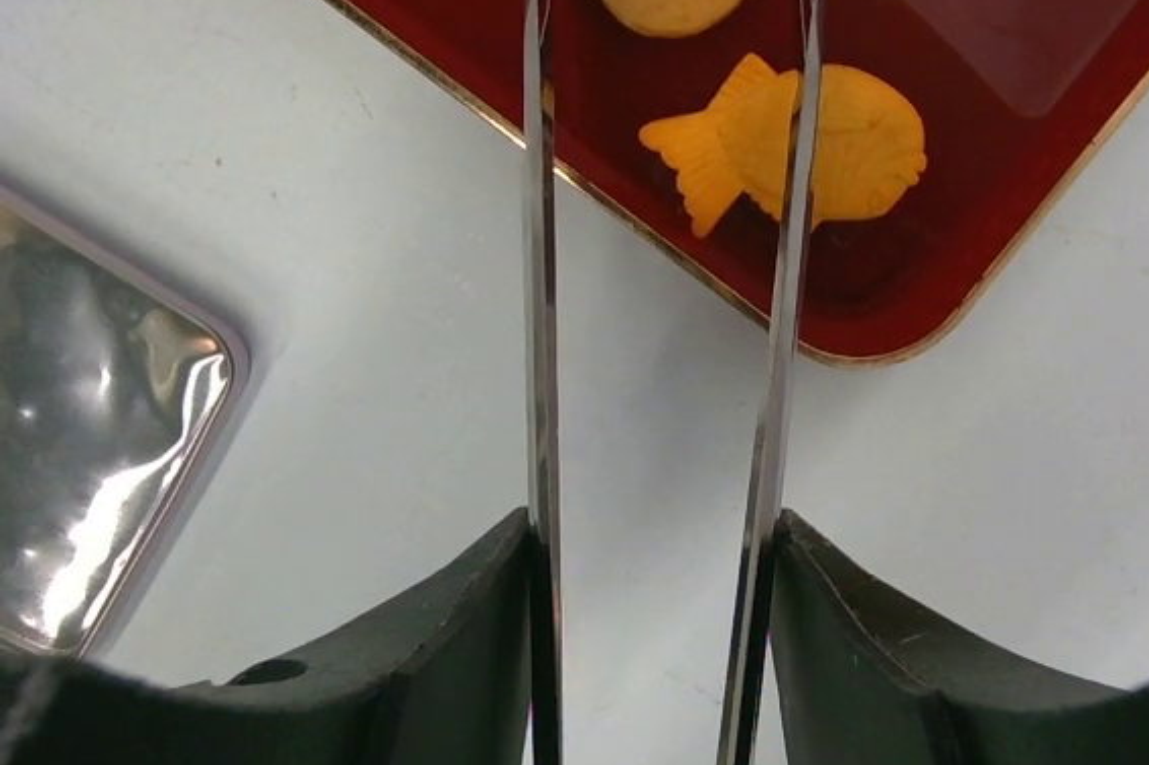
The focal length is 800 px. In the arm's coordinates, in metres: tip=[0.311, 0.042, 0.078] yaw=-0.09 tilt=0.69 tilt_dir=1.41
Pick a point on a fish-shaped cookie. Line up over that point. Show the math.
Fish-shaped cookie: pixel (853, 145)
Going straight down, the gripper lands at: (641, 447)
Offset right in the image: about 0.047 m
Offset up in the image: about 0.073 m
Image right, in the arm's axes = (cos(yaw), sin(yaw)) = (cos(-0.09), sin(-0.09)) = (0.996, -0.090)
Image up, in the arm's axes = (-sin(yaw), cos(yaw)) = (0.090, 0.996)
Move = offset right * image right + offset up * image up = 0.047 * (0.996, -0.090) + 0.073 * (0.090, 0.996) = (0.053, 0.068) m
Goal = tip + move = (0.311, 0.042) + (0.053, 0.068) = (0.364, 0.110) m
Distance to move = sqrt(0.053^2 + 0.068^2) = 0.086 m
Already lined up (within 0.02 m)? 0.086 >= 0.02, so no
